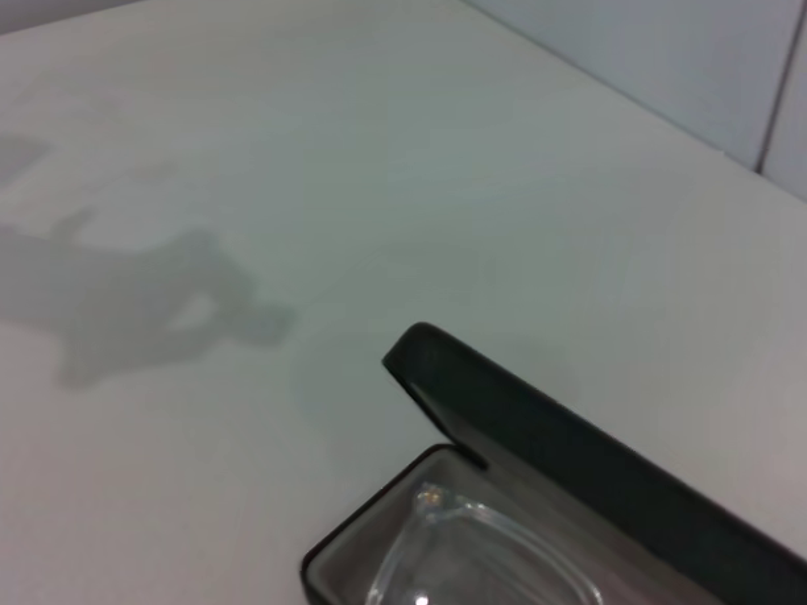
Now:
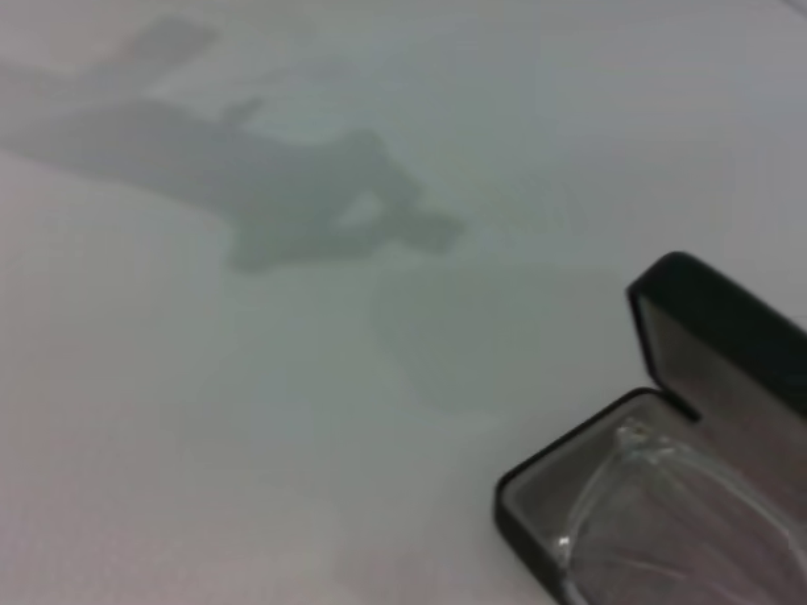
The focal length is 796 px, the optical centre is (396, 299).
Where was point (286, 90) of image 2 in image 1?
[118, 198]
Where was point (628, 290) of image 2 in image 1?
[384, 365]
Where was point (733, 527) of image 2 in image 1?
[523, 573]
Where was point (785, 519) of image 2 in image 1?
[567, 560]
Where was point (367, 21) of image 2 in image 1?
[200, 126]
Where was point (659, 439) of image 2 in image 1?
[454, 498]
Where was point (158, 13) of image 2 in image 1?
out of view
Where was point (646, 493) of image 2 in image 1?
[446, 552]
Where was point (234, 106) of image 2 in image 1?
[64, 219]
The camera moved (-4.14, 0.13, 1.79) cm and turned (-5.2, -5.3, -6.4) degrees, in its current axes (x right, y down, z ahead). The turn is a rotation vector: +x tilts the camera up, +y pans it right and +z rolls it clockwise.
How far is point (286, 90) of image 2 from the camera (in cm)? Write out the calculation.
Match in image 1: (118, 198)
Lens distortion: small
With the camera's turn undone = (118, 198) rotated by (5.2, 5.3, 6.4) degrees = (211, 101)
Parallax in x = 211 - 286 = -75 px
Pixels from centre = 211 - 396 = -185 px
Depth = (focal length · move right - pixels from centre · move ahead) / parallax = (796 · (-4.14) - (-185) · 1.79) / (-75) = (-3295.44 - (-331.15)) / (-75) = -2964.29 / (-75) = 39.5 cm
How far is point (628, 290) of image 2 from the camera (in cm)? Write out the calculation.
Match in image 1: (384, 365)
Lens distortion: small
With the camera's turn undone = (384, 365) rotated by (5.2, 5.3, 6.4) degrees = (454, 295)
Parallax in x = 454 - 628 = -174 px
Pixels from centre = 454 - 396 = 58 px
Depth = (focal length · move right - pixels from centre · move ahead) / parallax = (796 · (-4.14) - 58 · 1.79) / (-174) = (-3295.44 - 103.82) / (-174) = -3399.26 / (-174) = 19.5 cm
